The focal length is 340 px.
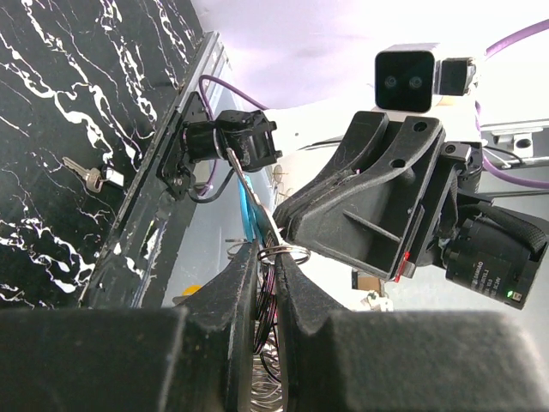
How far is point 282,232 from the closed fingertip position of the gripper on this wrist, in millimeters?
13

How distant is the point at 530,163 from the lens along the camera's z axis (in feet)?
2.35

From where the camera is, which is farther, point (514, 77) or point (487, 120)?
point (487, 120)

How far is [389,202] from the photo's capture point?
0.662 feet

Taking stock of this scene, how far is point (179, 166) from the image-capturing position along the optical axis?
510 millimetres

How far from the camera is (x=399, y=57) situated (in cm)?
22.1

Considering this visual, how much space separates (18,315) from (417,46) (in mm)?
254

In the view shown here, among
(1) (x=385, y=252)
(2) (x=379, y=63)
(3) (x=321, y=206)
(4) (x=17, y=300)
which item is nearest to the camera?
(3) (x=321, y=206)

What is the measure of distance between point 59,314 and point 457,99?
0.26 metres

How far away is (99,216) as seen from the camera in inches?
14.26

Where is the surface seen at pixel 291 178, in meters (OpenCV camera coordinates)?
(0.075, -0.096, 1.102)

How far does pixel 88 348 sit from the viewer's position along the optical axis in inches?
1.21

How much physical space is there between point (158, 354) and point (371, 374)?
19 millimetres

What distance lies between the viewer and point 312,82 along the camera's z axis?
76.9 cm

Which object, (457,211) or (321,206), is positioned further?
(457,211)

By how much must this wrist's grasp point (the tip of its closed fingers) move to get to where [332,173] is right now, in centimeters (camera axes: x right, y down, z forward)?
(3.8, -3.8, 3.8)

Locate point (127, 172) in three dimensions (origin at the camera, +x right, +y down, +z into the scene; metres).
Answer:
(-0.172, -0.043, 0.410)

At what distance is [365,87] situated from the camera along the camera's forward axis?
76.5 cm

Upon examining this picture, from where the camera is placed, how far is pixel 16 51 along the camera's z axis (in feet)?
0.92

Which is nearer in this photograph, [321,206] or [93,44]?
[321,206]

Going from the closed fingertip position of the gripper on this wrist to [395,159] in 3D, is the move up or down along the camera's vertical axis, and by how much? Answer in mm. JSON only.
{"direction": "up", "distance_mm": 47}

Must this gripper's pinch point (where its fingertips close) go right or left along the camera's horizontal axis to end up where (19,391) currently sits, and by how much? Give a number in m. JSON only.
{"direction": "left", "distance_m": 0.019}

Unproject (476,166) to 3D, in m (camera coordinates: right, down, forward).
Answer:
(0.176, -0.035, 0.282)

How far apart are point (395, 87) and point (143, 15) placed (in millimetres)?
388

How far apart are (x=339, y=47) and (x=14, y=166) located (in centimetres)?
61.6

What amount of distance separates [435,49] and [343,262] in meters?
0.15

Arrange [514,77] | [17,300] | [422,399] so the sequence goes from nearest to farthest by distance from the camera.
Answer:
1. [422,399]
2. [17,300]
3. [514,77]
